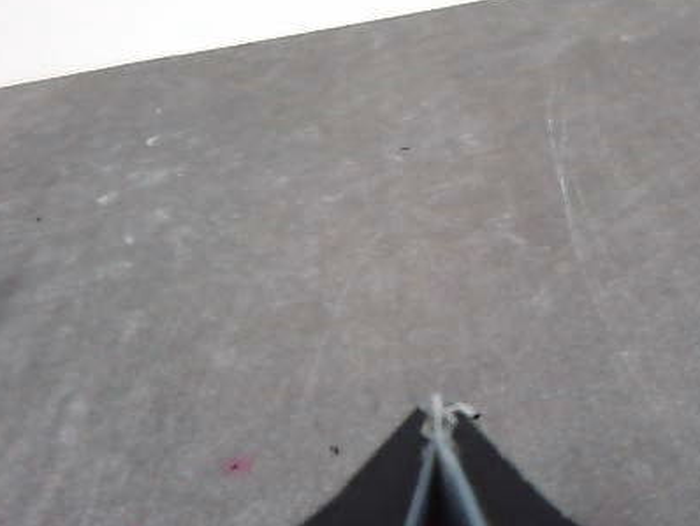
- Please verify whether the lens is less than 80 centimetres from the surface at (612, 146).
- yes
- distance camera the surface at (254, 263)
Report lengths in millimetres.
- About 412 millimetres.
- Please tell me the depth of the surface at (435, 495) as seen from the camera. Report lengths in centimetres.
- Approximately 11.5 centimetres.
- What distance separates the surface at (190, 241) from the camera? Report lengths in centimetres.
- Estimated at 44.3 centimetres.
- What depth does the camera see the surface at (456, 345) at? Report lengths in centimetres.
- Depth: 32.5 centimetres.
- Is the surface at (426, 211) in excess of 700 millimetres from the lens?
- no
